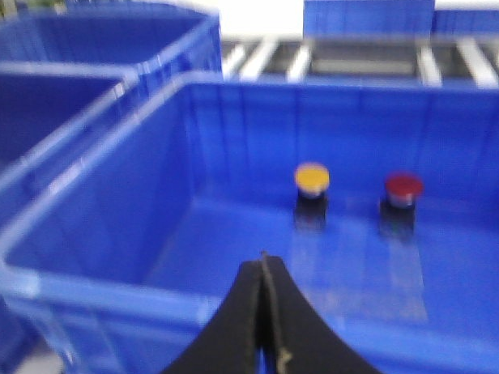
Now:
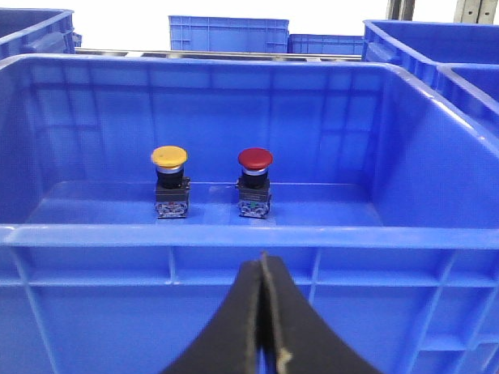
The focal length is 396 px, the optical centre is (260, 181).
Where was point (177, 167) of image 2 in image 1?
[320, 190]
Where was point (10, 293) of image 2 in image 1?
hidden
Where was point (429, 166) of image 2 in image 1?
out of view
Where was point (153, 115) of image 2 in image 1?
[296, 130]
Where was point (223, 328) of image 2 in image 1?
on the gripper
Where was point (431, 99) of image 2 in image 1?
out of view
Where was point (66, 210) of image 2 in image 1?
[213, 216]
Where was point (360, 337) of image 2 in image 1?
out of view
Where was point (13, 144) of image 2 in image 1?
[172, 159]
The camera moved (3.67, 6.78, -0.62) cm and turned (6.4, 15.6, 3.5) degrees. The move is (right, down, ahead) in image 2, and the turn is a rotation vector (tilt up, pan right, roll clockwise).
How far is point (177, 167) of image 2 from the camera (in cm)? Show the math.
Match in image 1: (320, 190)
Lens distortion: small
Corrected for the turn = (320, 190) rotated by (-6.4, -15.6, -3.5) degrees = (213, 234)
Shift in y = 234 - 167 = 67 px
Pixels from centre = 234 - 181 = 53 px
Depth = (focal length * move down - pixels from centre * move ahead) / shift = (396 * 6.78 - 53 * (-0.62)) / 67 = (2684.88 - (-32.86)) / 67 = 2717.74 / 67 = 40.6 cm
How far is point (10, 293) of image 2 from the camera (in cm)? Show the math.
Match in image 1: hidden, so can't triangulate
Depth by eye ~ 18.4 cm
